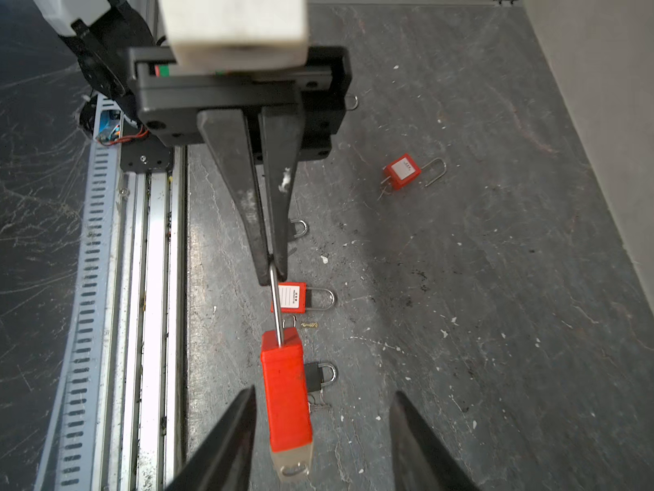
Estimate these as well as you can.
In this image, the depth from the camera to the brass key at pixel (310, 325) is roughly 380 millimeters.
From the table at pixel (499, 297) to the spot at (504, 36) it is 517 millimeters.
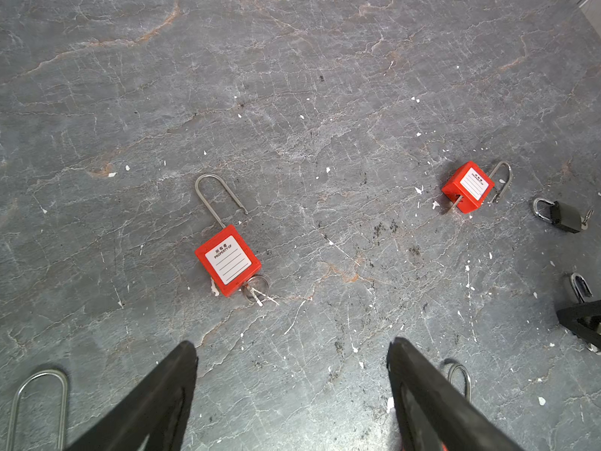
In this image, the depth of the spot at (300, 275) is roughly 245 millimeters.
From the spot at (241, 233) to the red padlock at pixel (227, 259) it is 35 millimeters.
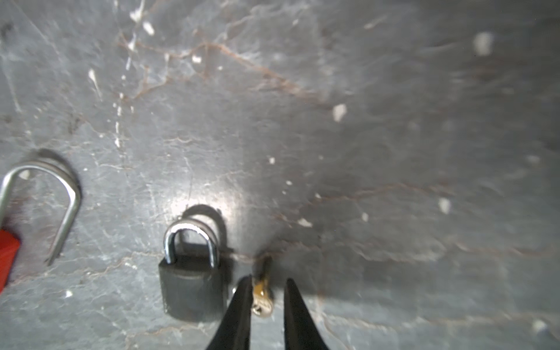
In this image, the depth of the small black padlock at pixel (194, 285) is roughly 92 millimeters.
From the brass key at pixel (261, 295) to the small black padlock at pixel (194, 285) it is 33 millimeters.
